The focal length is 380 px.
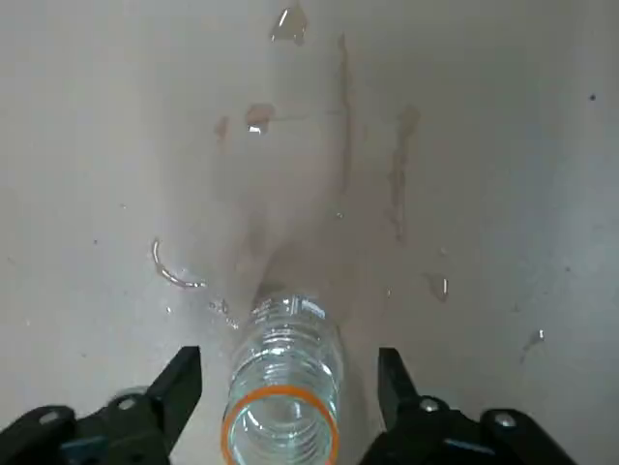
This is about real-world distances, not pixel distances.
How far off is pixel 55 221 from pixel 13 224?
0.98 inches

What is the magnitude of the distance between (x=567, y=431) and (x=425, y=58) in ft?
0.839

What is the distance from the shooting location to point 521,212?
0.224m

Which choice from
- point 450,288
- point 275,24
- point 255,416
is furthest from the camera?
point 450,288

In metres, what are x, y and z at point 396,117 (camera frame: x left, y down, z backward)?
(-0.049, -0.069, -0.214)

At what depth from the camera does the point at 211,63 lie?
0.208 metres

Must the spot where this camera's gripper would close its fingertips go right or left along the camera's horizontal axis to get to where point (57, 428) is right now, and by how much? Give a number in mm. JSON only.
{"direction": "left", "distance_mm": 56}

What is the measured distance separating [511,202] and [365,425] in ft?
0.550

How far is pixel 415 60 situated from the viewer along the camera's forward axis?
0.689ft

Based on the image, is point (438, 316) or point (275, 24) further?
point (438, 316)

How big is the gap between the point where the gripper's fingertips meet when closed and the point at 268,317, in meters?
0.073

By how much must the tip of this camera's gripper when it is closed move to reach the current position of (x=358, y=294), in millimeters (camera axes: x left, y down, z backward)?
(-37, -16, -74)

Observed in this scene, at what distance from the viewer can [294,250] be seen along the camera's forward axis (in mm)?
225

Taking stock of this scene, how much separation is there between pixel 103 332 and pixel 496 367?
249 mm

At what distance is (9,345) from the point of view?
9.03 inches

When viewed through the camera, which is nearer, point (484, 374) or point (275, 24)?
point (275, 24)

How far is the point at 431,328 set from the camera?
0.769ft

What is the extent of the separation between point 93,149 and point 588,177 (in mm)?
291

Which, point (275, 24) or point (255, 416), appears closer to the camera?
point (255, 416)

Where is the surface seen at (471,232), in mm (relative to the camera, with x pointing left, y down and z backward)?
(-97, -3, -225)

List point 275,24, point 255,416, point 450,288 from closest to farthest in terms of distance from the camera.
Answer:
point 255,416 < point 275,24 < point 450,288

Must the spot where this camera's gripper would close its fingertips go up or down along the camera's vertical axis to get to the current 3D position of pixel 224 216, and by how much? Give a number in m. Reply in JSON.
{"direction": "up", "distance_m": 0.063}

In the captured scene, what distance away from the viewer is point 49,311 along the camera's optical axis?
8.93 inches

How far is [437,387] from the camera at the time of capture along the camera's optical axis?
24.0cm

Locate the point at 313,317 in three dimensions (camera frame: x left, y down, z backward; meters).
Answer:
(-0.002, 0.048, -0.229)

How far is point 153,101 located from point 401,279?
0.178 meters

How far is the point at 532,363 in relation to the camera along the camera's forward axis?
240 mm
